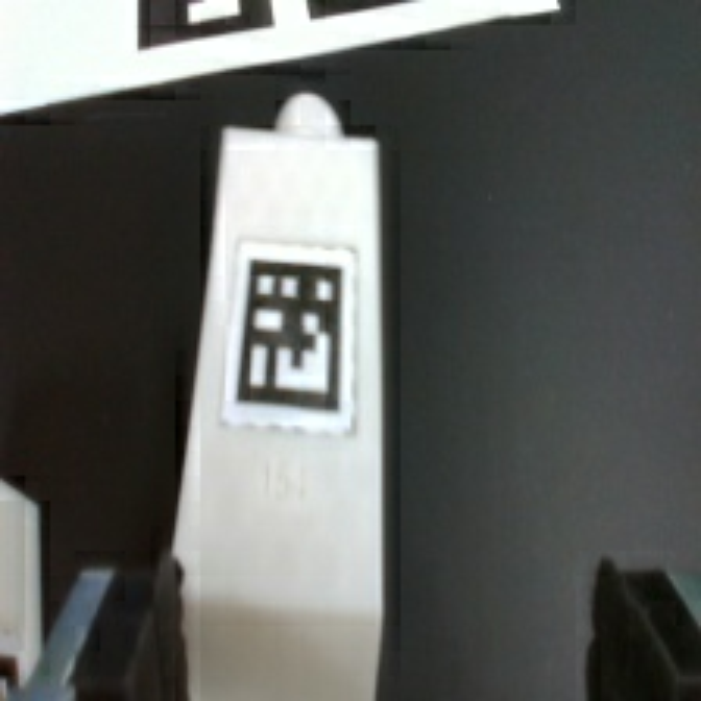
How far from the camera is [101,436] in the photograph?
4.97 inches

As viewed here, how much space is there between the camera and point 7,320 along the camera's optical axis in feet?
0.45

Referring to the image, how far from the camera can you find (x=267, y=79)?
6.87 inches

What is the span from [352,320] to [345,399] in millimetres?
10

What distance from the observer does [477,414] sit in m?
0.14

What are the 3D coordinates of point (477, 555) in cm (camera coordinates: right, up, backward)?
(3.0, -2.9, -12.2)

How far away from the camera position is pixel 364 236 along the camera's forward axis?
0.11 meters

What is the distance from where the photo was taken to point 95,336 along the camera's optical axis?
13.6 cm

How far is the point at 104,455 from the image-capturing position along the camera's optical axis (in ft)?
0.41

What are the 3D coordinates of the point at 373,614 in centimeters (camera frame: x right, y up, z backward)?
(0.3, -2.5, -8.0)

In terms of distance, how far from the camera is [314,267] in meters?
0.10

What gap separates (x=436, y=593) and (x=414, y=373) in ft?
0.12

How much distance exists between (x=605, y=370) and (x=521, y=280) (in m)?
0.03

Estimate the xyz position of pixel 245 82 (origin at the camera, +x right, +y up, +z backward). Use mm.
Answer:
(-38, 52, -173)

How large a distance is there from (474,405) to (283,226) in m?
0.06

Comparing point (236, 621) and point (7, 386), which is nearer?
point (236, 621)

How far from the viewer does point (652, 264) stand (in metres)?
0.16

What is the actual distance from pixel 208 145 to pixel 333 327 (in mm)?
85

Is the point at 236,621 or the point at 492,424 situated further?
the point at 492,424

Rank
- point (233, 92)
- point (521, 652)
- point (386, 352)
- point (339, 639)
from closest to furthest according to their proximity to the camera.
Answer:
point (339, 639)
point (521, 652)
point (386, 352)
point (233, 92)

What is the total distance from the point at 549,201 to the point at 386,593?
0.306ft

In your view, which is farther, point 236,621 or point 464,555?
point 464,555

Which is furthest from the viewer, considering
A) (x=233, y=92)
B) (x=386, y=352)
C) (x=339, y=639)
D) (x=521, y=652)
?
(x=233, y=92)
